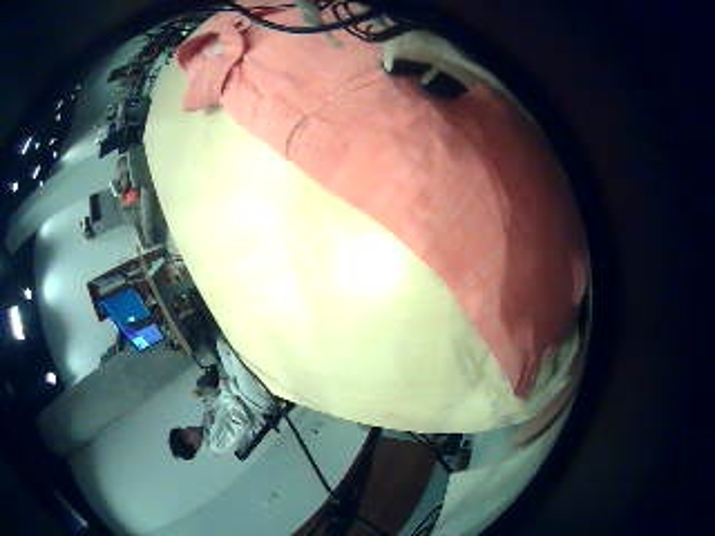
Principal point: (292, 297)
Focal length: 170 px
I'm wondering how far the point at <197, 197> is from the point at <144, 324>. I need it in inches. Just the number.
=> 46.7
How far apart are the point at <407, 420> and the point at <235, 271> in real space, point to point? I need it in inches. Just the number.
=> 9.1
Which has the larger depth value, the point at <416, 371> or the point at <235, 271>?
=> point at <235, 271>
I want to know how far the point at <376, 224> is from the camera. I need it in inches. Just the number.
=> 2.9
Is the point at <177, 371> further back in the scene than the point at <197, 197>? Yes or no?
=> yes
